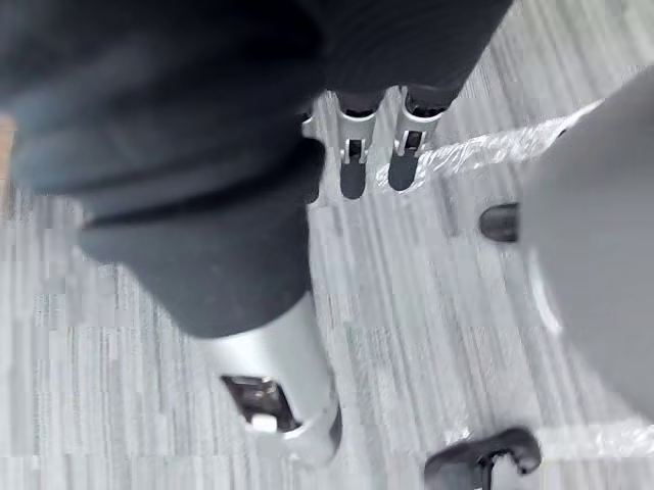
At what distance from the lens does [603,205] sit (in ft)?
0.483

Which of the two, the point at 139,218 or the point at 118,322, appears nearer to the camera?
the point at 139,218

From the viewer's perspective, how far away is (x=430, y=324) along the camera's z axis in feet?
1.768

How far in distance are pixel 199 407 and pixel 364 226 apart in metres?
0.518

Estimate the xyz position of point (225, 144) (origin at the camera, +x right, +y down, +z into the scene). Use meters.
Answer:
(-0.013, -0.016, 0.044)

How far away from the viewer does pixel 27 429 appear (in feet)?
2.766

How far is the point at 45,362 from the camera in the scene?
0.849 m

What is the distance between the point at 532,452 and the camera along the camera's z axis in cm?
46.5

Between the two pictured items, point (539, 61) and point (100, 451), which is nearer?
point (539, 61)

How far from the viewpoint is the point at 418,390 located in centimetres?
53.2

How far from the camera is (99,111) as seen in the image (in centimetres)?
3.8

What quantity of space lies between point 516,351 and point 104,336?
905 millimetres

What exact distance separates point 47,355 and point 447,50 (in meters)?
1.144

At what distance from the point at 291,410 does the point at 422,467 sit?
1.900ft

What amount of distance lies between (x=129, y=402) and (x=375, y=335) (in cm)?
60.7

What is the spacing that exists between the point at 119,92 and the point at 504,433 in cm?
62.1

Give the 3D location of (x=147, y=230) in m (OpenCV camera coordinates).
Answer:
(-0.024, -0.004, 0.044)

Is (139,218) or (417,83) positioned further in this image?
(417,83)

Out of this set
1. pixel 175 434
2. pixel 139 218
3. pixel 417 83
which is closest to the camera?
pixel 139 218

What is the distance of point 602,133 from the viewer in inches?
5.89

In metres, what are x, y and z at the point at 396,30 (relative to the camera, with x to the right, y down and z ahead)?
(0.016, -0.047, 0.064)

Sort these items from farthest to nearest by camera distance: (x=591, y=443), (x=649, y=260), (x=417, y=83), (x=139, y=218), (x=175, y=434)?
(x=175, y=434), (x=591, y=443), (x=649, y=260), (x=417, y=83), (x=139, y=218)

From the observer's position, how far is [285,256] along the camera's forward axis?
5.4 cm
